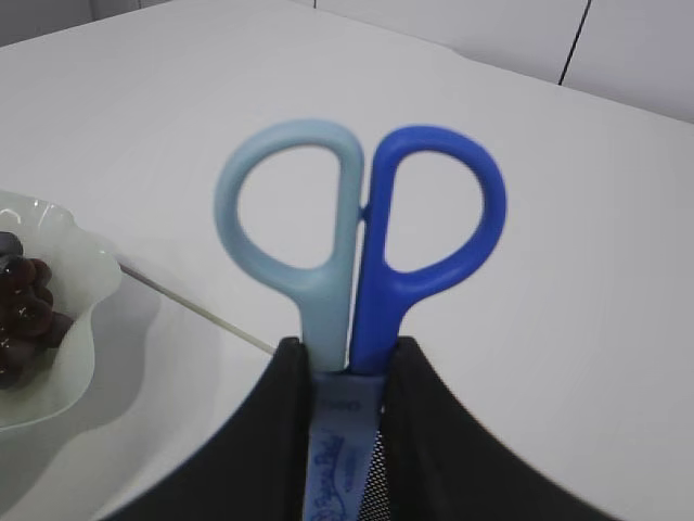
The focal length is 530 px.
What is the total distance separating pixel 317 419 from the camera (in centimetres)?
12.2

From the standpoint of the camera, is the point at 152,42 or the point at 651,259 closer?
the point at 651,259

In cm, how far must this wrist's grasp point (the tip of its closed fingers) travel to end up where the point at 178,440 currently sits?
19.2

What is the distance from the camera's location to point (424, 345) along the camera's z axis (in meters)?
0.34

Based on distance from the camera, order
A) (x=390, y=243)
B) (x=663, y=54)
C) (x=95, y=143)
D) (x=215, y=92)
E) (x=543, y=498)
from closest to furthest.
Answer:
(x=543, y=498)
(x=390, y=243)
(x=95, y=143)
(x=215, y=92)
(x=663, y=54)

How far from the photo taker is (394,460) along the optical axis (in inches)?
3.92

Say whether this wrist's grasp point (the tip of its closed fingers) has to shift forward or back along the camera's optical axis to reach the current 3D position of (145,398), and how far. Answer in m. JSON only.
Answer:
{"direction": "forward", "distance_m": 0.170}

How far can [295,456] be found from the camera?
0.09 meters

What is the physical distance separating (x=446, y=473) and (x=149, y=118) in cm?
53.3

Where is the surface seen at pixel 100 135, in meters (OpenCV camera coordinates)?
(-0.232, -0.099, 0.502)

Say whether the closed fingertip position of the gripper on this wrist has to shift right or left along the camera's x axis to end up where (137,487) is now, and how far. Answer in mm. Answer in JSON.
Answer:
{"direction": "left", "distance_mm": 99}

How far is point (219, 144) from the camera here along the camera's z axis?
1.667ft

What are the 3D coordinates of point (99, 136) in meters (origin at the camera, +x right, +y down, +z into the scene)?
(-0.232, -0.097, 0.500)

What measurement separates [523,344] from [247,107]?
38.1 centimetres

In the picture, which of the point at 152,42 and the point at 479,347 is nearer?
the point at 479,347

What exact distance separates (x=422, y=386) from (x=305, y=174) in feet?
1.32

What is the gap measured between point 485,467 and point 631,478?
26.5 cm

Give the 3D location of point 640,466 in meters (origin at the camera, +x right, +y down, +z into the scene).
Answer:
(0.156, 0.120, 0.286)

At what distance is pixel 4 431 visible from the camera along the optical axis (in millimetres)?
211

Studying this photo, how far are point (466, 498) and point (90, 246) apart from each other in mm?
294

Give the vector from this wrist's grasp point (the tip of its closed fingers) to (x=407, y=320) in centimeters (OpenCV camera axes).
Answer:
(4.0, 2.8, 23.2)

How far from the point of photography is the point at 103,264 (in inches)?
11.79

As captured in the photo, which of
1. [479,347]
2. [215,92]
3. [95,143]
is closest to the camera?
[479,347]

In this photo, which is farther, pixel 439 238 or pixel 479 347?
pixel 439 238

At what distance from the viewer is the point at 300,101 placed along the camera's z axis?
59.8 cm

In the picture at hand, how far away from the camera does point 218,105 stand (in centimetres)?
57.1

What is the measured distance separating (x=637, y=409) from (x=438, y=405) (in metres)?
0.28
